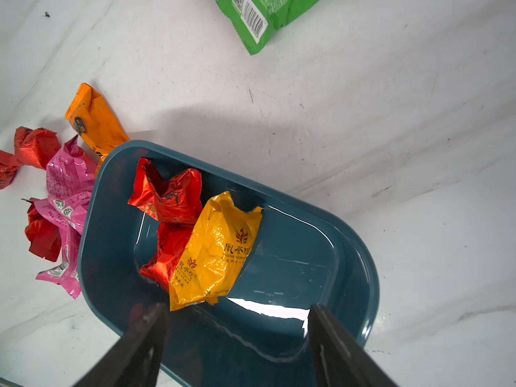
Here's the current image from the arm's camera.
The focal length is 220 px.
A guess about which side of the red sachet at (169, 200) the green snack packet at (257, 18) is on turned out correct. Which side was guessed, right or left?
right
Suppose the red tea bag at (35, 144) and a cup placed at the exact middle of the image trade positions. Which way does the red tea bag at (35, 144) travel, right or left?
right
If I add a logo on one half, which half makes it overlap the red tea bag at (35, 144), right or left?
left
If you walked around to the far side and faced the camera, would the green snack packet at (257, 18) be on your right or left relative to the red sachet at (169, 200)?
left
If the photo is rotated 90 degrees clockwise, which ends up farther right: the red sachet at (169, 200) or the green snack packet at (257, 18)?
the green snack packet
